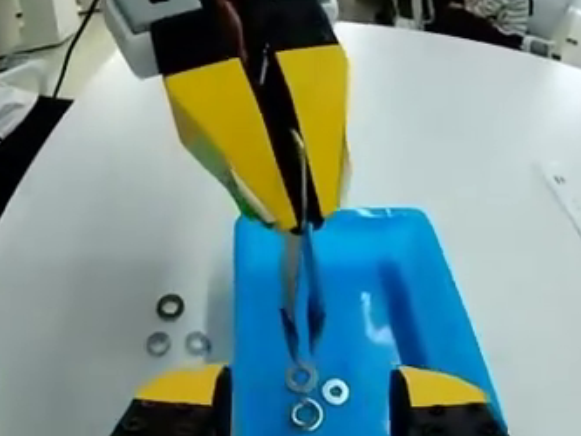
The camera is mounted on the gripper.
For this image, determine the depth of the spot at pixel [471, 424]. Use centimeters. 7.0 cm from the camera.
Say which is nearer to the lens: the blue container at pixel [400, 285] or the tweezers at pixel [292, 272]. The tweezers.
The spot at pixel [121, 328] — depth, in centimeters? About 21.8 cm from the camera.
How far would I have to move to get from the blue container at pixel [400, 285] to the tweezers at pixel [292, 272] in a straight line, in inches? I get 6.2 in.
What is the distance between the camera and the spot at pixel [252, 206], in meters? 0.090 m, roughly.
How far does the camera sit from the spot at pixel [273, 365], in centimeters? I'd say 20.8 cm.
